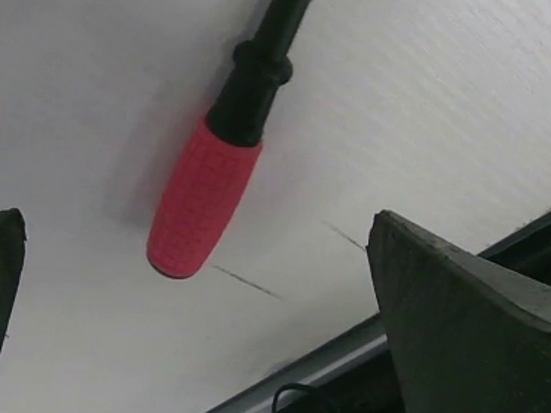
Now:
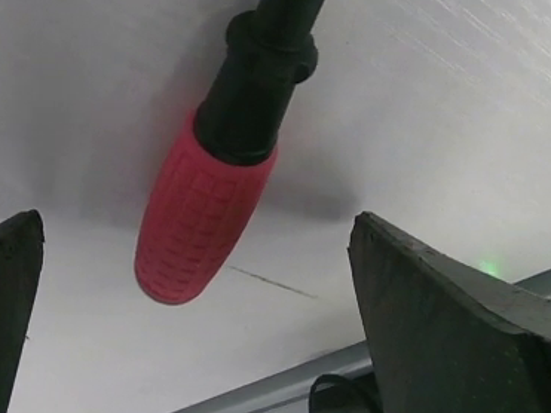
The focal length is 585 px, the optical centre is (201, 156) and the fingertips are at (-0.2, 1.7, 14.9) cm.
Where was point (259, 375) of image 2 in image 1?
[225, 395]
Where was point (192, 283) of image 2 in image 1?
[198, 252]
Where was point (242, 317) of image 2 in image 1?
[220, 322]
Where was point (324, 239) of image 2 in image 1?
[294, 238]
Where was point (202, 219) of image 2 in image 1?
[211, 191]
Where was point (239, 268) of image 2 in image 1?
[221, 267]
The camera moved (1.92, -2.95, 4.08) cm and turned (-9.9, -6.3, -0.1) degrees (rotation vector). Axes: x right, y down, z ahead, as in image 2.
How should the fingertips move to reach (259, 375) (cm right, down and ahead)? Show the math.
In image 1: (225, 395)
Lens distortion: small
Without the rotation = (225, 395) rotated by (9.9, 6.3, 0.1) degrees = (287, 286)
Shift in y = 286 - 375 = -89 px
Pixels from centre = 286 - 156 = 130 px
Depth = (focal length * move down - pixels from centre * move ahead) / shift = (585 * (-2.95) - 130 * 4.08) / (-89) = (-1725.75 - 530.4) / (-89) = -2256.15 / (-89) = 25.4 cm
Right of the camera = (x - centre x) * depth / focal length = (259 - 201) * 25.4 / 585 = 2.5 cm
Down from the camera = (y - centre y) * depth / focal length = (375 - 156) * 25.4 / 585 = 9.5 cm
Offset = (right, down, depth) - fingertips = (2.5, 9.5, 25.4) - (-0.2, 1.7, 14.9) = (2.7, 7.8, 10.5) cm
Is that point where the fingertips would close? no
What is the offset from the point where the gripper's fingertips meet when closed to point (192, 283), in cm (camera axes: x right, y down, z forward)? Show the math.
In image 1: (198, 252)
Lens distortion: small
Without the rotation = (198, 252) rotated by (9.9, 6.3, 0.1) degrees = (262, 150)
Shift in y = 150 - 283 = -133 px
Pixels from centre = 150 - 156 = -6 px
Depth = (focal length * move down - pixels from centre * move ahead) / shift = (585 * (-2.95) - (-6) * 4.08) / (-133) = (-1725.75 - (-24.48)) / (-133) = -1701.27 / (-133) = 12.8 cm
Right of the camera = (x - centre x) * depth / focal length = (192 - 201) * 12.8 / 585 = -0.2 cm
Down from the camera = (y - centre y) * depth / focal length = (283 - 156) * 12.8 / 585 = 2.8 cm
Offset = (right, down, depth) - fingertips = (-0.2, 2.8, 12.8) - (-0.2, 1.7, 14.9) = (0.0, 1.1, -2.1) cm
Is that point where the fingertips would close? yes
